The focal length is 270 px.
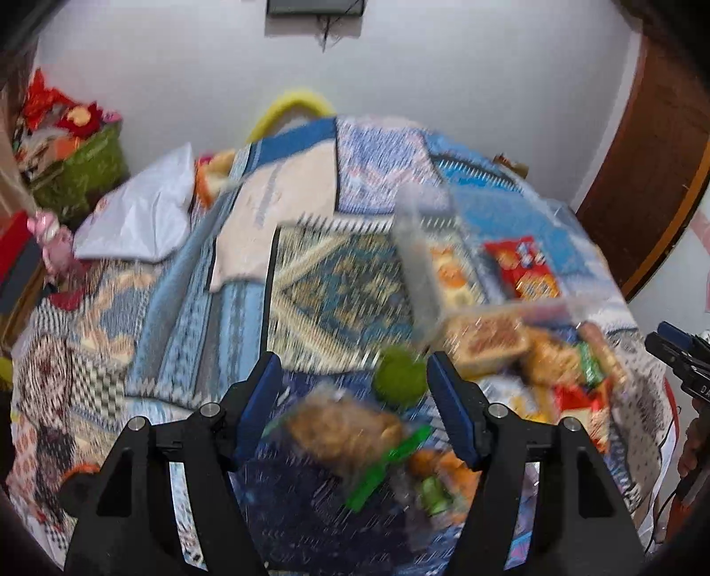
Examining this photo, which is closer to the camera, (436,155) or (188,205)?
(436,155)

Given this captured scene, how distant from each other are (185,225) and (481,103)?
1448 millimetres

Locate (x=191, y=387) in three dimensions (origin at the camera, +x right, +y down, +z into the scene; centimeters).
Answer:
(-15.7, 9.6, 21.4)

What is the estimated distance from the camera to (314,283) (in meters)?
0.290

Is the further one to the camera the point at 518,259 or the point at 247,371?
the point at 518,259

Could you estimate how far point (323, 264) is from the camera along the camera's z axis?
1.006 feet

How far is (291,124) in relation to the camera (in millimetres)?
1096

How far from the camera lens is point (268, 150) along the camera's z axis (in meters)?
0.520

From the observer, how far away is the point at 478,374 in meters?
0.198

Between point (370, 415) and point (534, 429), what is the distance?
119 mm

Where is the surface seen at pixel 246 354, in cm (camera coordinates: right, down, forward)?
(-9.9, 6.2, 22.9)

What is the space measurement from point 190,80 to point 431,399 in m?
1.454

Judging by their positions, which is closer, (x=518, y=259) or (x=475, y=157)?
(x=518, y=259)

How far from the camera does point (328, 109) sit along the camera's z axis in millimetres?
1084

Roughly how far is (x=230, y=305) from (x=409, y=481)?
23.0 cm

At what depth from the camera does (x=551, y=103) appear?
1023 millimetres

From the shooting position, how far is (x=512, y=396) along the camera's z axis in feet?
0.531
